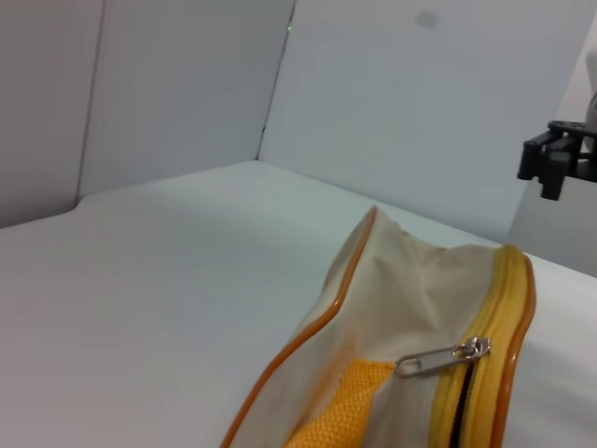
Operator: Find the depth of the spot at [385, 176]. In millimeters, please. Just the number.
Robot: 881
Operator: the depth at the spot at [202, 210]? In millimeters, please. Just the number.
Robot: 636
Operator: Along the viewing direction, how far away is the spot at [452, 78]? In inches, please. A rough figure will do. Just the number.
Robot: 32
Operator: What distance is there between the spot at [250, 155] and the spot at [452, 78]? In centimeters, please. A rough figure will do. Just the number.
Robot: 33
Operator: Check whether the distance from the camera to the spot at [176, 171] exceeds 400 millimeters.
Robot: Yes.
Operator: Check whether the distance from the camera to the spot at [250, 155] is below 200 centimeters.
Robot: Yes.
